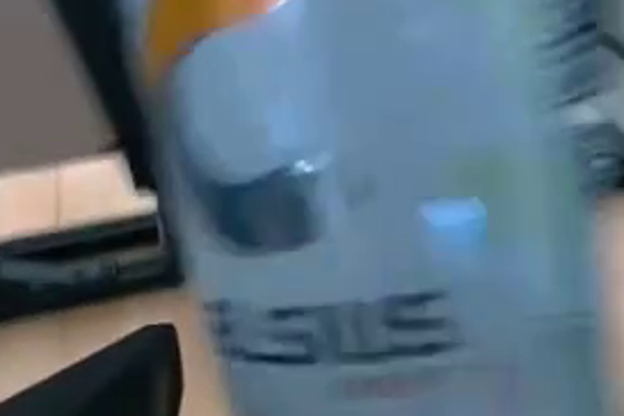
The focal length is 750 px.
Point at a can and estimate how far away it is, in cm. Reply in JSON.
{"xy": [366, 195], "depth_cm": 8.0}
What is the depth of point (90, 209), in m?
0.627
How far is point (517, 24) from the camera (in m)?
0.082
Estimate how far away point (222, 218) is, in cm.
8.3
